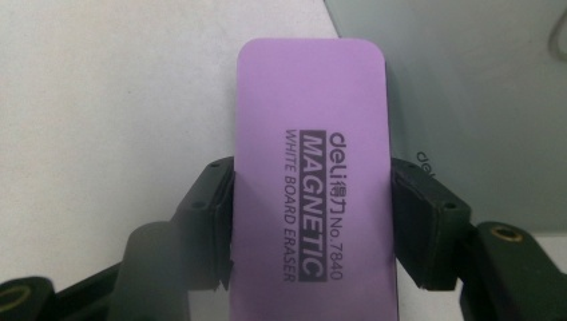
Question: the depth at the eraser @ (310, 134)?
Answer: 8.4cm.

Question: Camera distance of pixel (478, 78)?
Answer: 8.4cm.

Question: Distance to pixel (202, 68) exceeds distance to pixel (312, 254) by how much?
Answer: 4.7cm.

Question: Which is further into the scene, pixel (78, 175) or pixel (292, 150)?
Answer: Pixel (78, 175).

